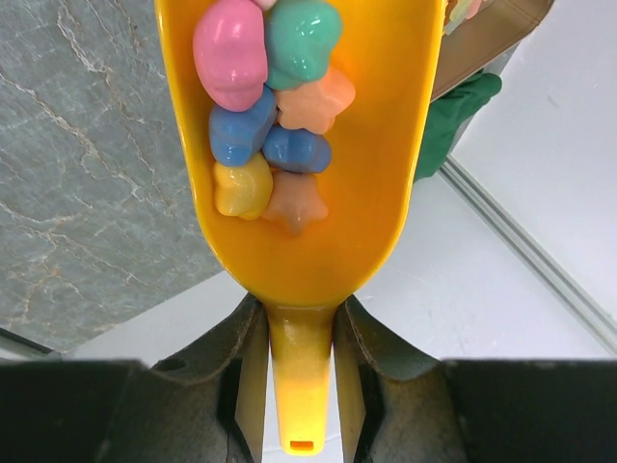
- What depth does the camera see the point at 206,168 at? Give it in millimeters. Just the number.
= 105
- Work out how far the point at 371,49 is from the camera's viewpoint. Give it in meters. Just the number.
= 0.098
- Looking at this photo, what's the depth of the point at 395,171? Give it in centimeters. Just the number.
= 10.7
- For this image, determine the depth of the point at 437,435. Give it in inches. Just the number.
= 1.6
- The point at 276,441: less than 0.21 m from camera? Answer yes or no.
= no
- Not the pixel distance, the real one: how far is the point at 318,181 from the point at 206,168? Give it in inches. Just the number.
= 1.5
